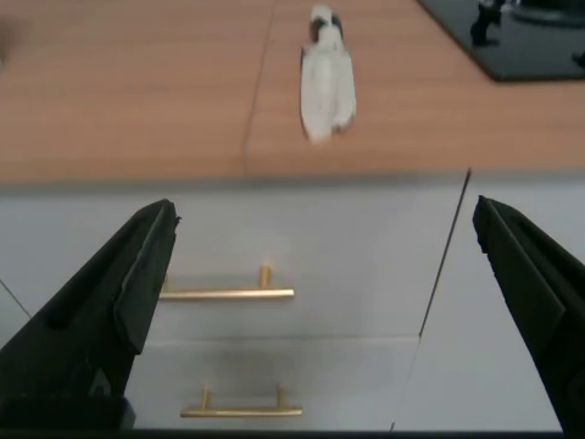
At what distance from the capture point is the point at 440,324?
1.358 feet

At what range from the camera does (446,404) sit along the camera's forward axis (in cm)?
55.8

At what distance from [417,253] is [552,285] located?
260 millimetres

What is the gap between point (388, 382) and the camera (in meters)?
0.507

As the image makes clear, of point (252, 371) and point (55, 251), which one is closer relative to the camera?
point (55, 251)

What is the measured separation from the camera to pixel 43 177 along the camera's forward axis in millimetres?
274

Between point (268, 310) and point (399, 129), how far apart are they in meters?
0.220

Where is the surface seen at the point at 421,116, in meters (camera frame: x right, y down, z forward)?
(0.092, -0.074, 0.283)

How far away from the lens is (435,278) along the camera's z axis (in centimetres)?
36.3

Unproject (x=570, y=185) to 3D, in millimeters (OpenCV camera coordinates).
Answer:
(207, -25, 291)

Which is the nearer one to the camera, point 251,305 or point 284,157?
point 284,157

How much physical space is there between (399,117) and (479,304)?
218 mm

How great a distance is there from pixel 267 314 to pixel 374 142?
217 millimetres

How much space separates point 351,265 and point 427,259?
0.216ft

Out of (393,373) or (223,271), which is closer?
(223,271)

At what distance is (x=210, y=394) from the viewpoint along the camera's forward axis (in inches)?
21.18

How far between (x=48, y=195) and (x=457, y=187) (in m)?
0.301

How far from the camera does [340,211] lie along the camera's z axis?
12.19 inches

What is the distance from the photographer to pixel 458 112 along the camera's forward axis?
0.284m

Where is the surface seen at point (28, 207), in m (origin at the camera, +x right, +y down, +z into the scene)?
(-0.197, -0.009, 0.298)

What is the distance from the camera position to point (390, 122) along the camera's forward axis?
280 millimetres
